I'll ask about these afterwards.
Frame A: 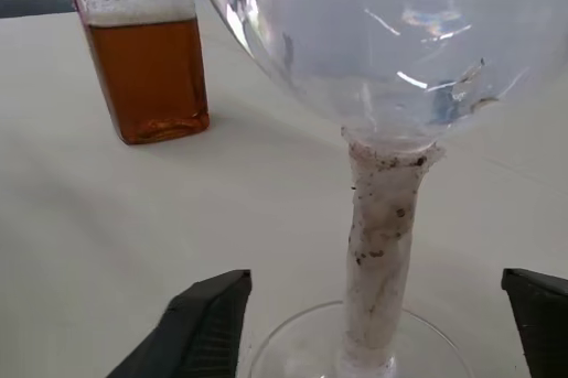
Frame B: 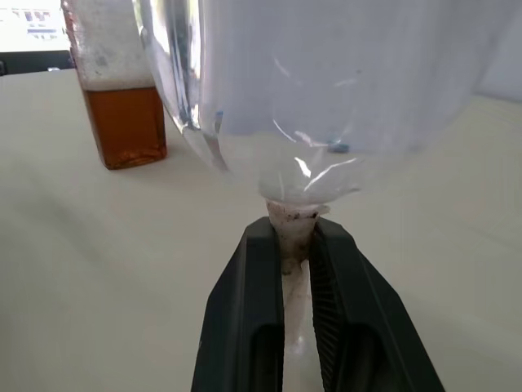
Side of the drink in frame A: left.
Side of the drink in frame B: left.
